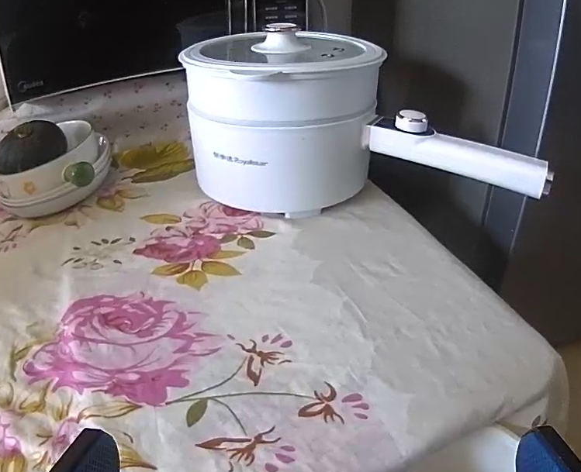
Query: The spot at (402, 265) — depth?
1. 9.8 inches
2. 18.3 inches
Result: 2
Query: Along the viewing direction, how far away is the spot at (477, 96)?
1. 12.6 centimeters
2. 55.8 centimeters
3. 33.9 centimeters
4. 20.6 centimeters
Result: 2
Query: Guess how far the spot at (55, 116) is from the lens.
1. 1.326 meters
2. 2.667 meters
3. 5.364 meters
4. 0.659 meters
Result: 4
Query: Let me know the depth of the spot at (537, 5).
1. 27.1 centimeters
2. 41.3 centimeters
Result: 2
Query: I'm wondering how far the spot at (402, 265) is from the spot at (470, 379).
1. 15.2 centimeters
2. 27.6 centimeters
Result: 1
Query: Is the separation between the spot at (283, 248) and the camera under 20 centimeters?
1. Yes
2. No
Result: 2
